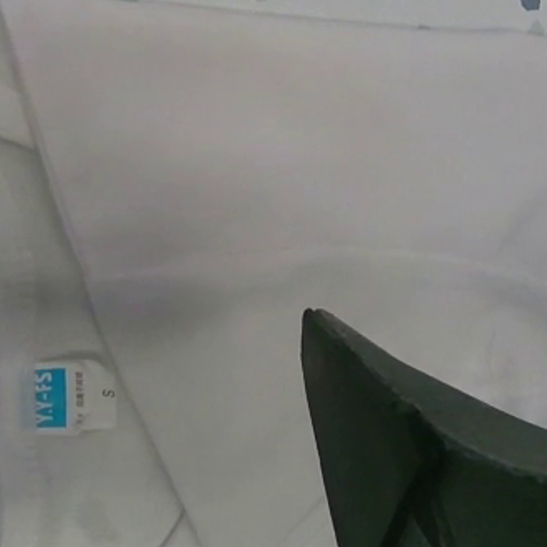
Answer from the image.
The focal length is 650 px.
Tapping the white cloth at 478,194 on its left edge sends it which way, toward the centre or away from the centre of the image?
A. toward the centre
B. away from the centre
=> B.
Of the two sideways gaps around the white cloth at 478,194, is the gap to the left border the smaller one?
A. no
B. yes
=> A.
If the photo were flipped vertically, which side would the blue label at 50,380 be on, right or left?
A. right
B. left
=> B.
